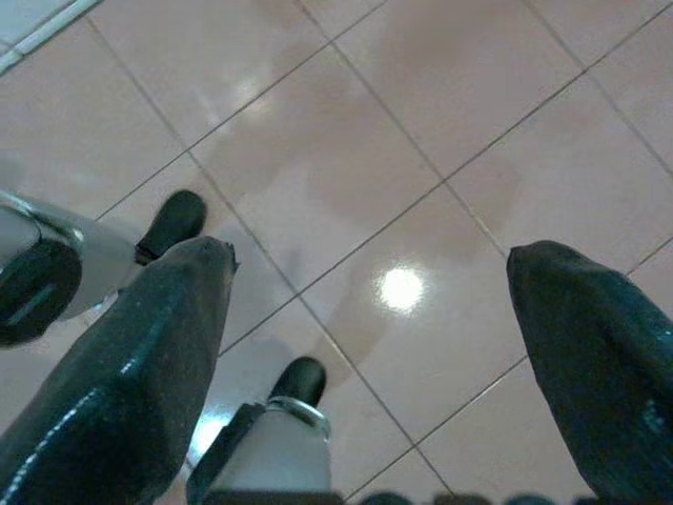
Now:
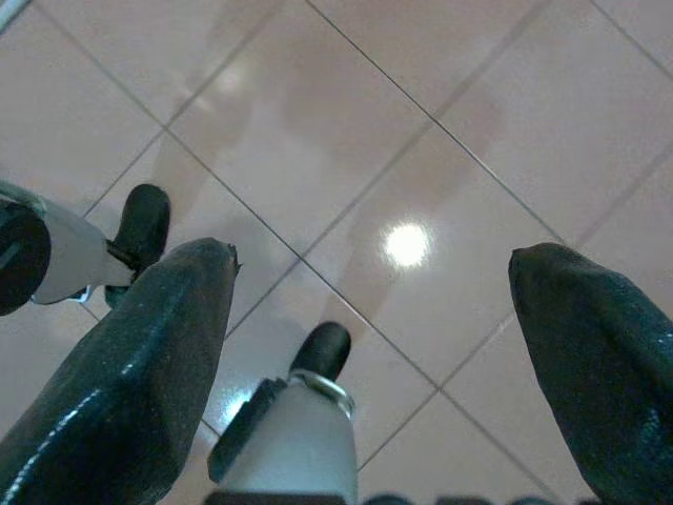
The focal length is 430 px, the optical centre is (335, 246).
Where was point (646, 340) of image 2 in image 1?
on the gripper
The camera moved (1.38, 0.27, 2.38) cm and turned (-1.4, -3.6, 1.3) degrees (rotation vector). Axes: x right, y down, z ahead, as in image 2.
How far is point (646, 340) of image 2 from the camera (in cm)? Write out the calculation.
Same point in image 1: it moves with the camera, so can't triangulate
Depth ≈ 6.1 cm
